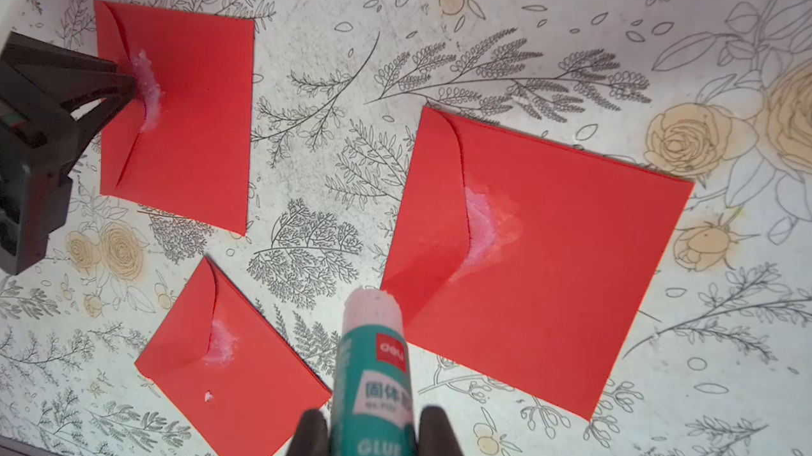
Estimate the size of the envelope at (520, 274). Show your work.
Physical size ≈ 10.9 cm
Endpoints: (492, 377), (558, 144)
Size in pixels = √((558 - 492)² + (377 - 144)²) = 242 px
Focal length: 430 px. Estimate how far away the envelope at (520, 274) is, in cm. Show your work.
Depth = focal length · physical size / size in pixels = 430 · 10.9 / 242 = 19.4 cm
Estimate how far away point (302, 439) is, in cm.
7.0
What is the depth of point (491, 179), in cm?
19.0
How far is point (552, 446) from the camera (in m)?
0.207
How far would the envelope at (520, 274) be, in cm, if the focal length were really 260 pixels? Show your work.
Depth = focal length · physical size / size in pixels = 260 · 10.9 / 242 = 11.7 cm
